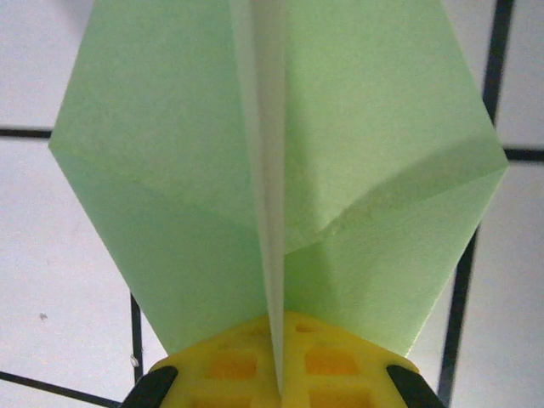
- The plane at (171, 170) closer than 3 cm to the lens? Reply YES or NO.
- NO
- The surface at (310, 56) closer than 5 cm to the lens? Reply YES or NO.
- NO
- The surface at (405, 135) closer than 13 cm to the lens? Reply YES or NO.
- YES
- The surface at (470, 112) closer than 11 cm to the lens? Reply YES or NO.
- YES
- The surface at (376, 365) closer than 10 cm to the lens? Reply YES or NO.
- YES
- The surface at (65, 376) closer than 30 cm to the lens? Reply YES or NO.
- YES
